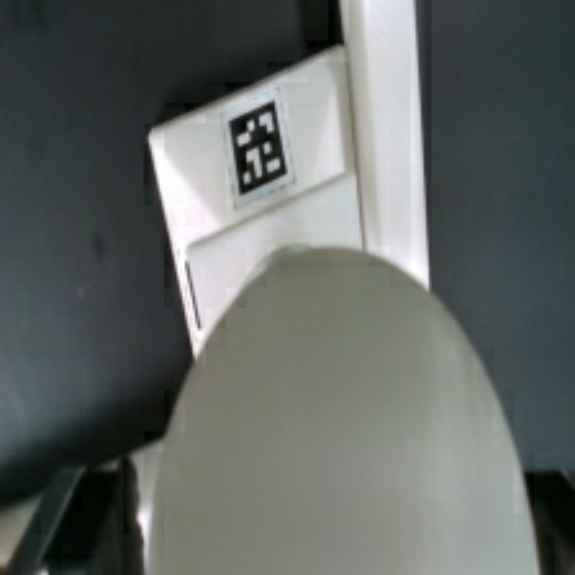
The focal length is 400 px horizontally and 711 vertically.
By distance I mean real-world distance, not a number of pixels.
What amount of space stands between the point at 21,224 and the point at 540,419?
0.279m

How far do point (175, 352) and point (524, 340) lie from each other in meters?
0.191

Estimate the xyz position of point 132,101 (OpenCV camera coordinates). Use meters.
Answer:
(-0.067, -0.043, 0.172)

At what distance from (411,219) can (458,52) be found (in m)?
0.057

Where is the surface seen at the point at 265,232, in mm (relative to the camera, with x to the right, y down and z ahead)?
(-8, -9, 127)

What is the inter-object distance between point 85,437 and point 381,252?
0.496ft

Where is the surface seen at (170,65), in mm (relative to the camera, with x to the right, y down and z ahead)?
(-51, -52, 172)

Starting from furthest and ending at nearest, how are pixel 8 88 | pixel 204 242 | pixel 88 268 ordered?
pixel 88 268, pixel 8 88, pixel 204 242

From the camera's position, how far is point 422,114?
19.4cm

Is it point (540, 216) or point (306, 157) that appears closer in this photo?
point (306, 157)

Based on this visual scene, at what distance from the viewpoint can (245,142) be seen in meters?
0.167

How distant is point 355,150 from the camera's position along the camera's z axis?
17.9 centimetres

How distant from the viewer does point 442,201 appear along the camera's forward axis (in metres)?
0.205

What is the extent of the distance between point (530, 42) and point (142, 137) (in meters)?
0.182

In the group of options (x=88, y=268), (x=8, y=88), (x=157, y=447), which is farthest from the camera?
(x=157, y=447)

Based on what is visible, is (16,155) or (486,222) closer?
(16,155)

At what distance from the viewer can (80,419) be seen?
19.9cm

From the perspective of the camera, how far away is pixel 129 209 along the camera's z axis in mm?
181

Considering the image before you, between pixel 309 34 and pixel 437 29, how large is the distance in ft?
0.197

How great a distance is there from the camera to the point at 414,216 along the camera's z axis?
17.0 centimetres

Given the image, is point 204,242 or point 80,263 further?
point 80,263

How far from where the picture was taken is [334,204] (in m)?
0.129

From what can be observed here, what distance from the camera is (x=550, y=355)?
0.769 ft
